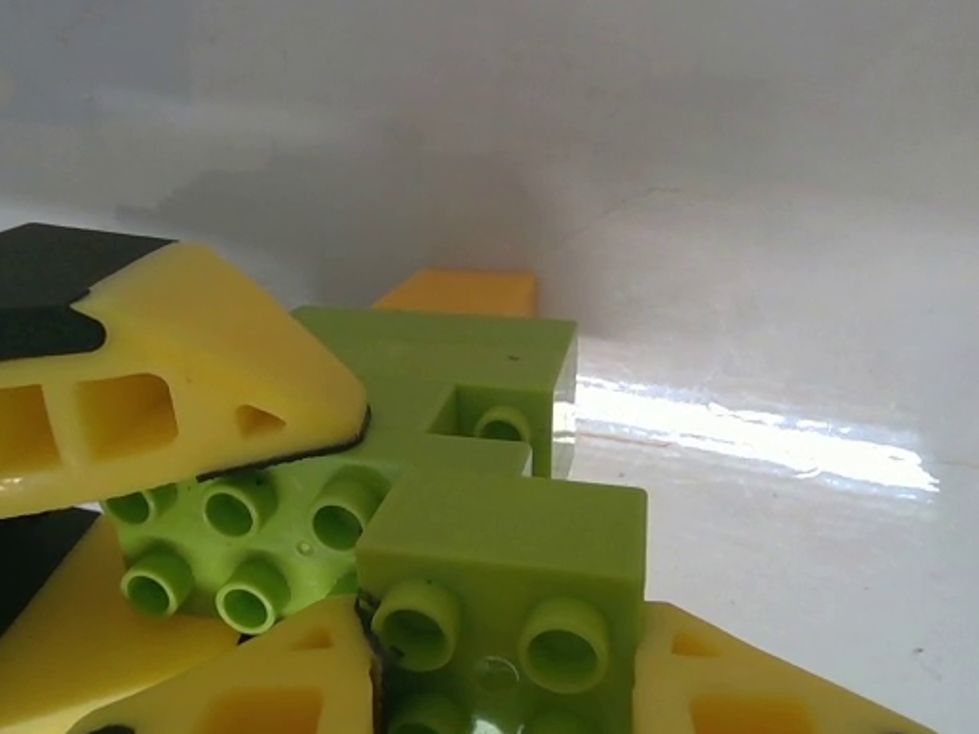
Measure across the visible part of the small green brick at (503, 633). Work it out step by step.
Actual span ≈ 2.8 cm
Edges: (372, 622), (635, 646)
Span in pixels = sqrt((635 - 372)^2 + (646 - 622)^2) = 264 px
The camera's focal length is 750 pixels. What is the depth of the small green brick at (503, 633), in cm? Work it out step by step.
Depth = focal length * actual span / span in pixels = 750 * 2.8 / 264 = 8.0 cm
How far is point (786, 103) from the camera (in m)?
0.167
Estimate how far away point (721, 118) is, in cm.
17.1
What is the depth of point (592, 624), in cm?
7.7
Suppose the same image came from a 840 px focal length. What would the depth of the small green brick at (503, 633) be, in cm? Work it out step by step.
Depth = focal length * actual span / span in pixels = 840 * 2.8 / 264 = 8.9 cm
